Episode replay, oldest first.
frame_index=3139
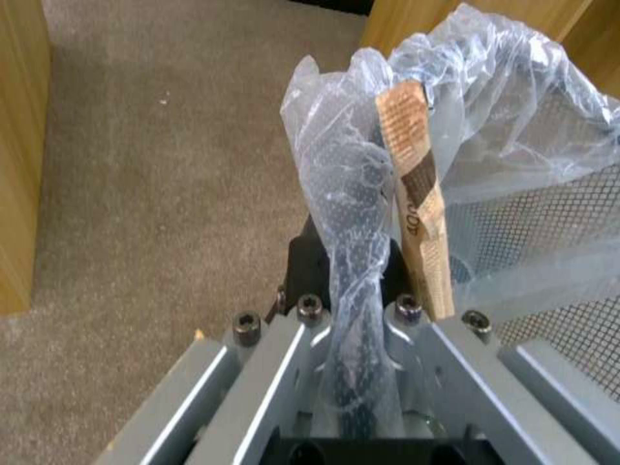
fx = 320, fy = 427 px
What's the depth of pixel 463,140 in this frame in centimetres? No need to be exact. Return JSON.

{"result_cm": 14}

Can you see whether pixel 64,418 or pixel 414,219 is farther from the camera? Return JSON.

{"result": "pixel 64,418"}

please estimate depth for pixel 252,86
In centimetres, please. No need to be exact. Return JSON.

{"result_cm": 68}

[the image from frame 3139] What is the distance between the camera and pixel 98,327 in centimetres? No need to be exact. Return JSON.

{"result_cm": 37}

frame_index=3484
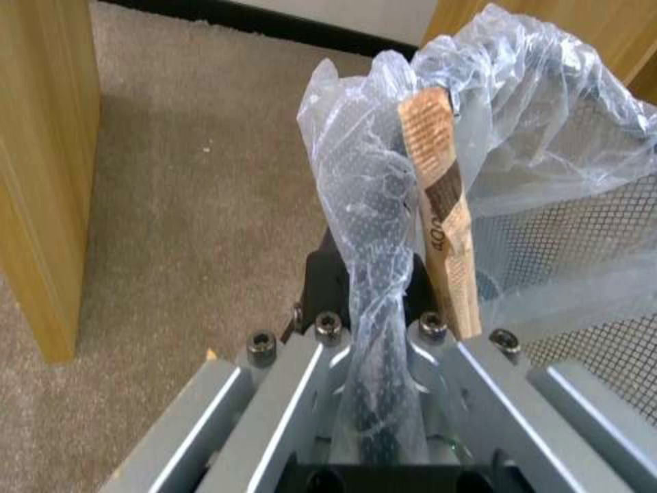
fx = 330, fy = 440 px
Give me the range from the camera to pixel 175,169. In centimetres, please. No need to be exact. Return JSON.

{"result_cm": 56}

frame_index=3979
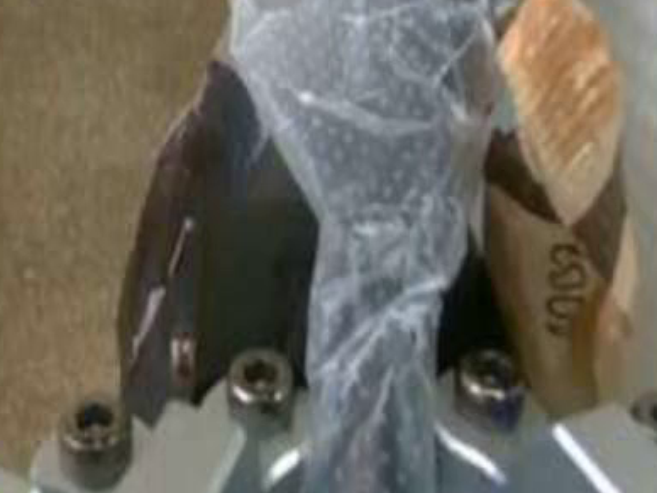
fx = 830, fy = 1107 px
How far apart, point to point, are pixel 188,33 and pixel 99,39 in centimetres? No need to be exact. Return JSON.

{"result_cm": 8}

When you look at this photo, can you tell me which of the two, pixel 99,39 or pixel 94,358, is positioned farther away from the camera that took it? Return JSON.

{"result": "pixel 99,39"}

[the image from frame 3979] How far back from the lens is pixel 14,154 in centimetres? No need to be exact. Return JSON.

{"result_cm": 53}

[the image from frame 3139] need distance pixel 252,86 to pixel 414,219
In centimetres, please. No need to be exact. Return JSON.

{"result_cm": 65}

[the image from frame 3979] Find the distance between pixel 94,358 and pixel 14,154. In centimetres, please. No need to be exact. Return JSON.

{"result_cm": 13}

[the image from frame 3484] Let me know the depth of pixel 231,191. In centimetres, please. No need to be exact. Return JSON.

{"result_cm": 58}

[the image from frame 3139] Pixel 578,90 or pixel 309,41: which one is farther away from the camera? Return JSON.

{"result": "pixel 309,41"}

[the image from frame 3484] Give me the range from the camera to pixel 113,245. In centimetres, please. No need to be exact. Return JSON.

{"result_cm": 46}

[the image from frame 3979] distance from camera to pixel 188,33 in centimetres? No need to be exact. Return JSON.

{"result_cm": 66}

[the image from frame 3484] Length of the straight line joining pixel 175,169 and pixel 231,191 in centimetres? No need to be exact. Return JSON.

{"result_cm": 10}

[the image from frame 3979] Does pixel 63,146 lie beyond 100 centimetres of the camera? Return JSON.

{"result": false}

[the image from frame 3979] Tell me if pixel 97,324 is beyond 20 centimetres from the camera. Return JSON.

{"result": true}

